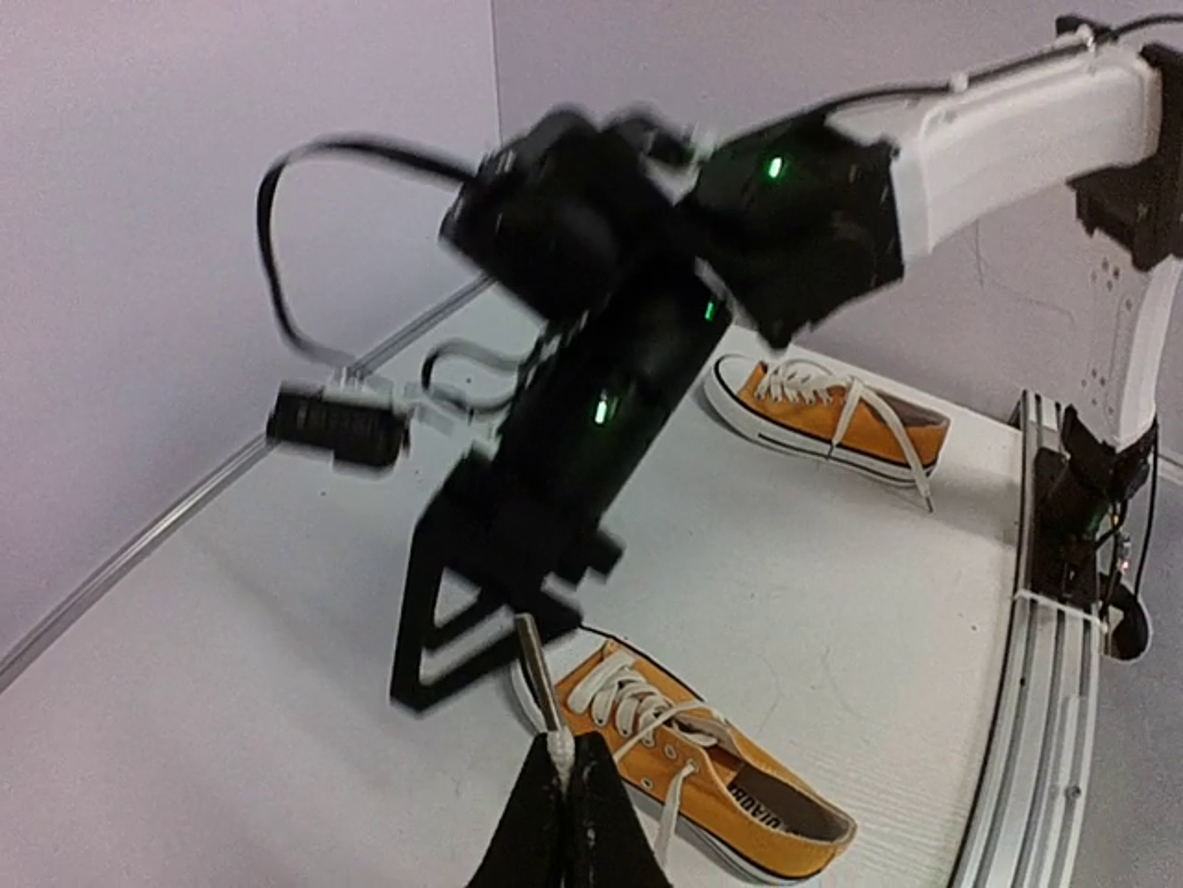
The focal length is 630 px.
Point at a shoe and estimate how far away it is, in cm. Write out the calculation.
Pixel: (795, 406)
Opposite edges: (814, 454), (844, 376)
Size in pixels = sqrt((844 - 814)**2 + (454 - 376)**2) = 84 px
Physical size ~ 7.9 cm
Distance = focal length * physical size / size in pixels = 630 * 7.9 / 84 = 59.2 cm
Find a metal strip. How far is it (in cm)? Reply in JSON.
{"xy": [235, 467], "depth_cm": 60.2}
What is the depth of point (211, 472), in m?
0.60
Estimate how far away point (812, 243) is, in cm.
20.0
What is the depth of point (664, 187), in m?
0.20
